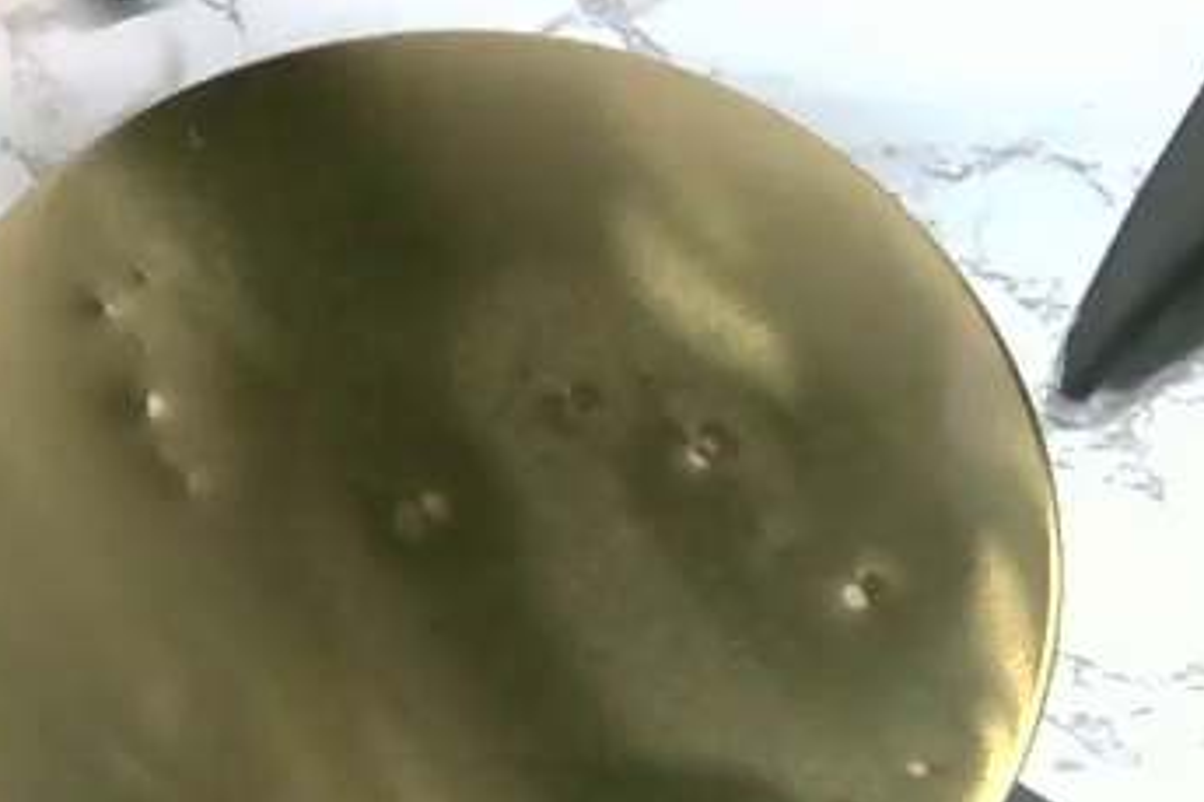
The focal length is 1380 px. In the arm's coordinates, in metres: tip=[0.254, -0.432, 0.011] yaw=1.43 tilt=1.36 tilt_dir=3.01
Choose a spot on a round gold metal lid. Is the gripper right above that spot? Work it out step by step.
Round gold metal lid: pixel (453, 558)
Where the gripper would land: (463, 733)
Offset right in the picture ≈ 0.004 m
Offset up in the picture ≈ -0.011 m (measured in the arm's xy plane; from this camera angle, the point appears above the landing spot)
Picture right, in the arm's axes = (cos(yaw), sin(yaw)) = (cos(1.43), sin(1.43)) = (0.140, 0.990)
Picture up, in the arm's axes = (-sin(yaw), cos(yaw)) = (-0.990, 0.140)
Move = offset right × picture right + offset up × picture up = 0.004 × (0.140, 0.990) + (-0.011) × (-0.990, 0.140) = (0.011, 0.002) m
Target = tip + move = (0.254, -0.432) + (0.011, 0.002) = (0.265, -0.430) m
Length of the move = √(0.011² + 0.002²) = 0.011 m
Lined up (within 0.02 m)? 0.011 < 0.02, so yes
